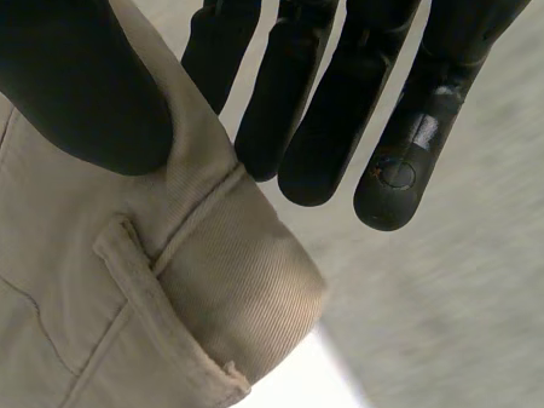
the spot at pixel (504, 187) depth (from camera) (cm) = 64
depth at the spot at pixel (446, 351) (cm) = 68
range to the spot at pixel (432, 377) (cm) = 69
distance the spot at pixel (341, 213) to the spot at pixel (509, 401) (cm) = 34
